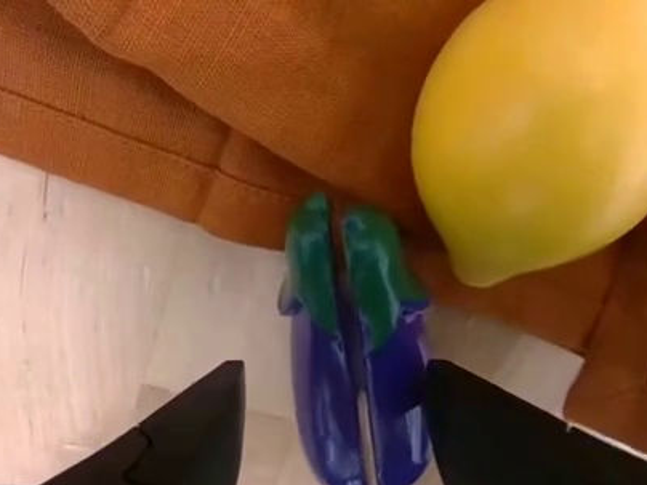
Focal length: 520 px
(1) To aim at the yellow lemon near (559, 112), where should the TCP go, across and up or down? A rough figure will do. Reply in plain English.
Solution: 31 mm to the right and 54 mm up, then it's aligned.
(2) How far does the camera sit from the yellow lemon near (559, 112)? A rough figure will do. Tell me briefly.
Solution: Roughly 80 mm from the viewpoint.
